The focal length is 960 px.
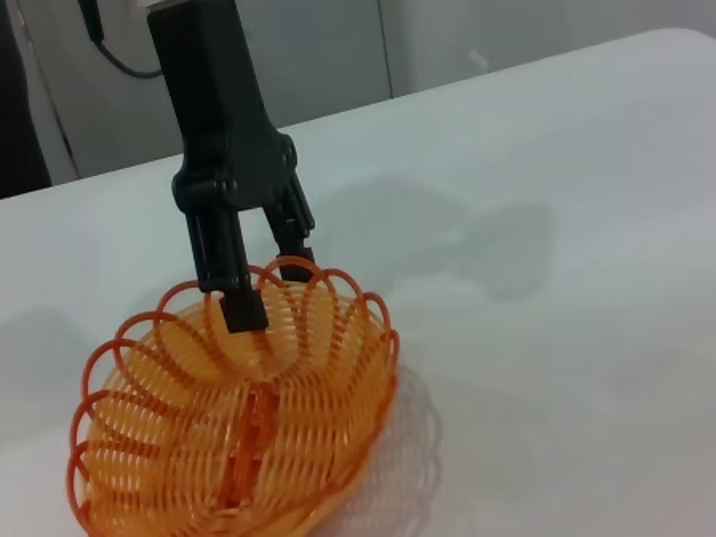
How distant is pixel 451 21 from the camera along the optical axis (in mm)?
1497

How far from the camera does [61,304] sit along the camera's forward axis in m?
0.580

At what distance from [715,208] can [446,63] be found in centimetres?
102.2

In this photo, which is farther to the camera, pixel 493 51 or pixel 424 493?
pixel 493 51

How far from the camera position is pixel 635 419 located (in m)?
0.446

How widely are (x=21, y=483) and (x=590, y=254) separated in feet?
1.088

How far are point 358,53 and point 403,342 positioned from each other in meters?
1.355

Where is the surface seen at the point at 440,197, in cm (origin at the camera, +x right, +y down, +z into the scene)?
(5.5, -4.7, 64.5)

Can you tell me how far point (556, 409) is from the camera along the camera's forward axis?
0.456 m

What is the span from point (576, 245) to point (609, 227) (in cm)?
2.9

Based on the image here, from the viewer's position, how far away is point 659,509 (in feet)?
1.312

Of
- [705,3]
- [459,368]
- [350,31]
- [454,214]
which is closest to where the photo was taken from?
[459,368]

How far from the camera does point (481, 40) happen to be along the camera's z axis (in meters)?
1.413

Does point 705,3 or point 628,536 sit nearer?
point 628,536

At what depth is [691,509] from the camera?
398mm

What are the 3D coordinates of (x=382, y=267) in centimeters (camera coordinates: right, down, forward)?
(1.5, 0.0, 57.7)

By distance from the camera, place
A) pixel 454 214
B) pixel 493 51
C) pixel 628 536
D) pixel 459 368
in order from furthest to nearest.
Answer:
pixel 493 51 → pixel 454 214 → pixel 459 368 → pixel 628 536

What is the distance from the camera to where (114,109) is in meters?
1.666

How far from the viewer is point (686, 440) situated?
43.2cm

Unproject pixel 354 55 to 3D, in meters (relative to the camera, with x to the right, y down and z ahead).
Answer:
(-0.008, -0.394, 1.793)

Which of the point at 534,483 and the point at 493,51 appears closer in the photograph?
the point at 534,483

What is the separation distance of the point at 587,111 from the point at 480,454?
0.377 m

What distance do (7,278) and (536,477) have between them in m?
0.368
